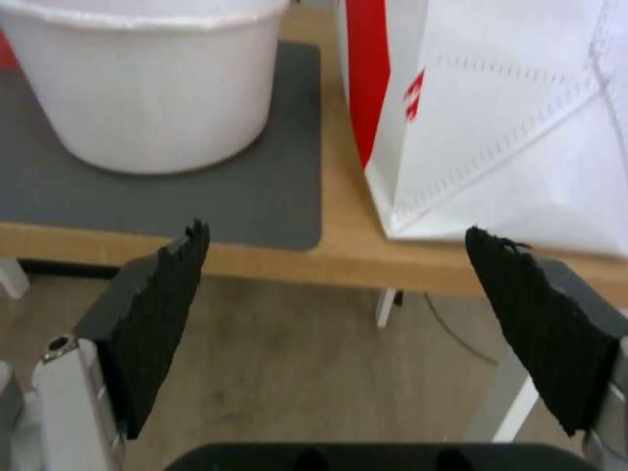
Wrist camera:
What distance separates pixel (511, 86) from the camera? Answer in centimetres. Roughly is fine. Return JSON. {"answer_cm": 17}
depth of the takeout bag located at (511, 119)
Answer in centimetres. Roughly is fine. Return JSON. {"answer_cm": 18}
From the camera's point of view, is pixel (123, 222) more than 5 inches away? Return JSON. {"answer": true}
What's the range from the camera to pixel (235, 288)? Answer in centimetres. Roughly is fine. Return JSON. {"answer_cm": 119}
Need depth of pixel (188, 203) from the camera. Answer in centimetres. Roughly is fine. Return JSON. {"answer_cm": 24}
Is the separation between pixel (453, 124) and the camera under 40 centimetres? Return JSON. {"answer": true}
